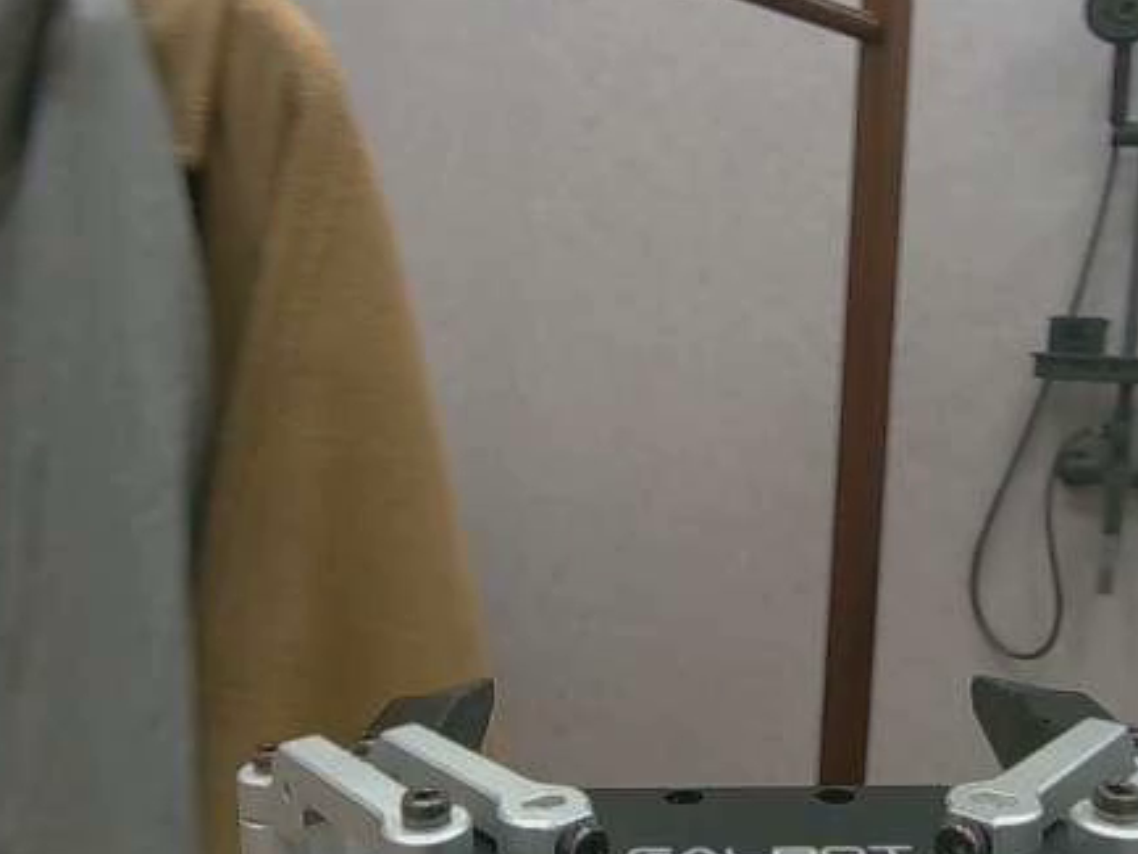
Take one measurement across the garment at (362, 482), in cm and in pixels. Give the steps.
Actual span ≈ 9.1 cm
Edges: (209, 494), (445, 476)
Span in pixels = √((445 − 209)² + (494 − 476)²) = 237 px
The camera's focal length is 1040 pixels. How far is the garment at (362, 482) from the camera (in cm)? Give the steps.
Distance from the camera = focal length × actual span / span in pixels = 1040 × 9.1 / 237 = 39.9 cm
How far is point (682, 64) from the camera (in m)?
1.953
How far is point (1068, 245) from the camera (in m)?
1.695
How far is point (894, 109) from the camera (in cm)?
95.6
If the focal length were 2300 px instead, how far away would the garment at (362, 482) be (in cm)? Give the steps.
Distance from the camera = focal length × actual span / span in pixels = 2300 × 9.1 / 237 = 88.3 cm
